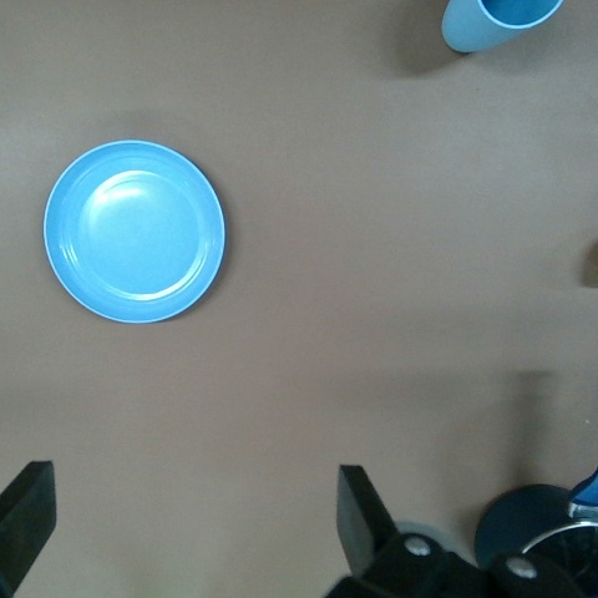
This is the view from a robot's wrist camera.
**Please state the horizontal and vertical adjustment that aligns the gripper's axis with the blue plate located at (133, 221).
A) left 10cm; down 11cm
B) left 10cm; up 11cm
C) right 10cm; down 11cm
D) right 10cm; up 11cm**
B

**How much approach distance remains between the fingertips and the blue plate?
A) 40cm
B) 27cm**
A

